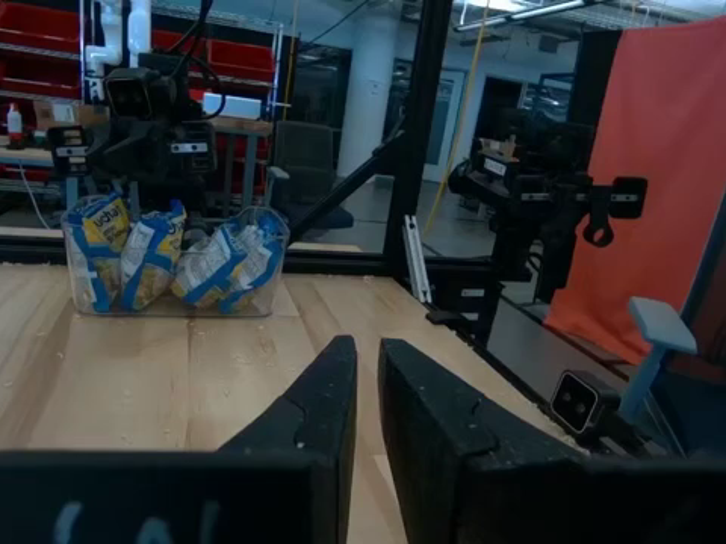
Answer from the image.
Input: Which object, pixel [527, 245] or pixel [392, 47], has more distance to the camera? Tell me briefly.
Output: Of the pair pixel [527, 245] and pixel [392, 47], the one farther out is pixel [392, 47].
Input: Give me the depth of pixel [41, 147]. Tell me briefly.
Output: Pixel [41, 147] appears at a camera distance of 2701mm.
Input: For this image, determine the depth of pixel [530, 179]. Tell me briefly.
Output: From the lens, pixel [530, 179] is about 760mm away.
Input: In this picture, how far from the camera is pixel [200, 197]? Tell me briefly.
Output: The camera sees pixel [200, 197] at a depth of 555mm.
